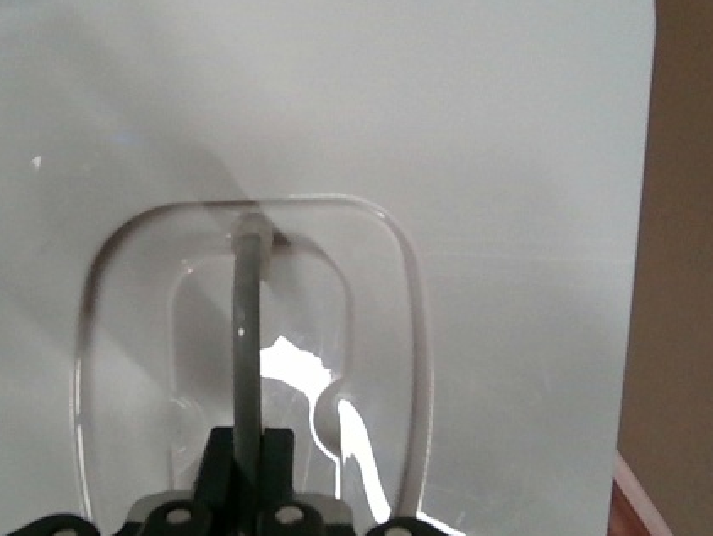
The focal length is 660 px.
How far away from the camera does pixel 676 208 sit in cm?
55.9

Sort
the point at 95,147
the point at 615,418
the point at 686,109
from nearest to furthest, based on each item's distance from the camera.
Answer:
the point at 95,147, the point at 615,418, the point at 686,109

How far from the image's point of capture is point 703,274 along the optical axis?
0.583 m

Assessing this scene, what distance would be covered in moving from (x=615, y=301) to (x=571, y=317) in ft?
0.043

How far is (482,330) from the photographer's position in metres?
0.192

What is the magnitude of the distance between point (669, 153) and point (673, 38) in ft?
0.290

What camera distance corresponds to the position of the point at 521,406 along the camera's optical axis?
0.201m

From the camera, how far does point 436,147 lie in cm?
17.6

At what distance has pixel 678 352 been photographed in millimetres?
609

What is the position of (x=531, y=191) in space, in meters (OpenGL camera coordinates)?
(0.048, 0.021, -0.185)

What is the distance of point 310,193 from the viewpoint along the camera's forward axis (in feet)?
0.564

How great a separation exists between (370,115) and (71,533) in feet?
0.382

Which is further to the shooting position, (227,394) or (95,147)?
(227,394)

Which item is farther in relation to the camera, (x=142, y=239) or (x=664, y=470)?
(x=664, y=470)

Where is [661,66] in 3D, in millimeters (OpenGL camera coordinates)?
(230, 153, -514)

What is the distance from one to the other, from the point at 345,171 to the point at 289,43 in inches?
1.40

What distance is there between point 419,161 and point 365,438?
0.265ft

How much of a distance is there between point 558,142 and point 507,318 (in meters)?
0.051

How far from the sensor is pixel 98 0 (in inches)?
5.69

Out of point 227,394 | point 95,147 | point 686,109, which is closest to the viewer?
point 95,147

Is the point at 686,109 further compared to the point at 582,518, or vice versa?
the point at 686,109

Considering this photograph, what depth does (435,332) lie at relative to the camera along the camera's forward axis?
19.0cm

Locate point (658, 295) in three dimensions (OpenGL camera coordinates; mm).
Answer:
(255, -22, -586)
